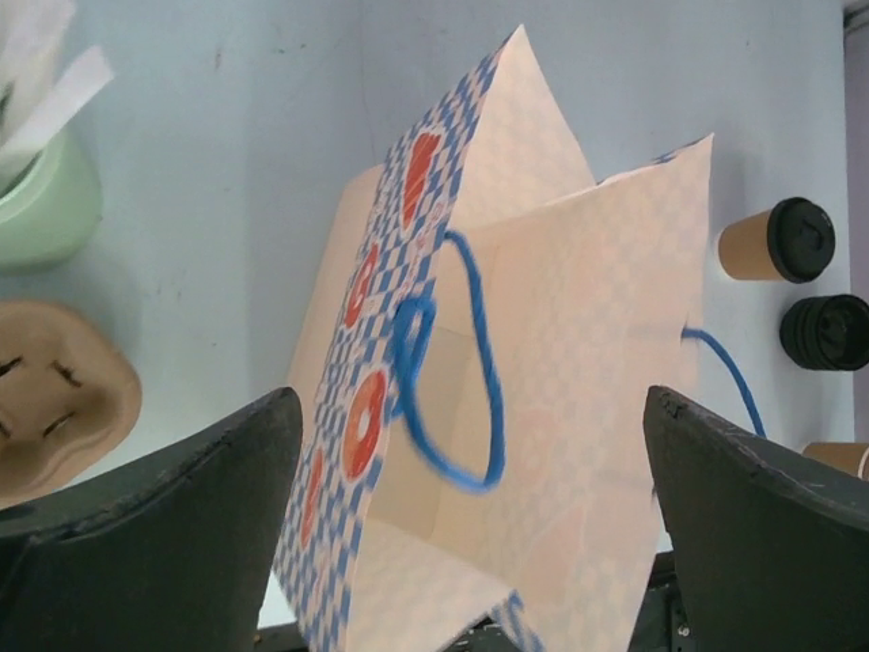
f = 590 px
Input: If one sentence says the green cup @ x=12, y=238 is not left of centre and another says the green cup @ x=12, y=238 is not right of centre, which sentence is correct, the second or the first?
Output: the second
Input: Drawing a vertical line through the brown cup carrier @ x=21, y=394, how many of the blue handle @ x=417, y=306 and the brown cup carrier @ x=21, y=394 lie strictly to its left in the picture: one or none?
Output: none
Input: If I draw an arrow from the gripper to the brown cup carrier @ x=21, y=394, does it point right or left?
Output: left
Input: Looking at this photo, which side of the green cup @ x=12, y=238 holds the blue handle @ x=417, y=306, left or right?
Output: right
